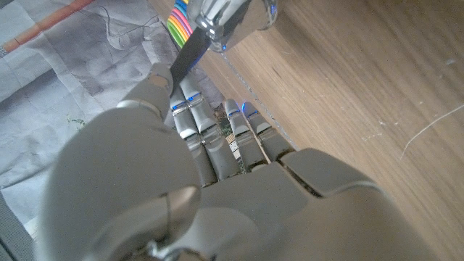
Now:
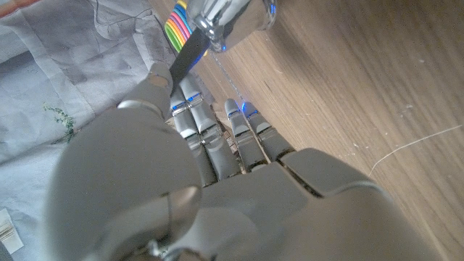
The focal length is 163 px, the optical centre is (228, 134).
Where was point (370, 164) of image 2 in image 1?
[401, 144]
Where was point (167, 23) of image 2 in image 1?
[169, 20]
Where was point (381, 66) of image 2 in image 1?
[409, 18]
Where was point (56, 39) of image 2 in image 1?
[74, 55]
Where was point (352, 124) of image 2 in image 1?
[376, 98]
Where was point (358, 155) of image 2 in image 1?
[386, 134]
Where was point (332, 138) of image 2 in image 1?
[353, 119]
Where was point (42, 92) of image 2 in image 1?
[65, 105]
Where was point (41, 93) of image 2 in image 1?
[65, 107]
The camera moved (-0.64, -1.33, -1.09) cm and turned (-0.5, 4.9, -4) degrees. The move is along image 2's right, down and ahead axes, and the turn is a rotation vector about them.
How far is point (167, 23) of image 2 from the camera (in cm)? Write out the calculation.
Match in image 1: (169, 20)
Lens distortion: small, but non-square pixels can throw off triangulation
Depth by eye ≈ 26.6 cm
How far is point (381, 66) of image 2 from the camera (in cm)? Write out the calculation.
Match in image 1: (409, 18)
Lens distortion: small, but non-square pixels can throw off triangulation
Depth by eye ≈ 12.4 cm
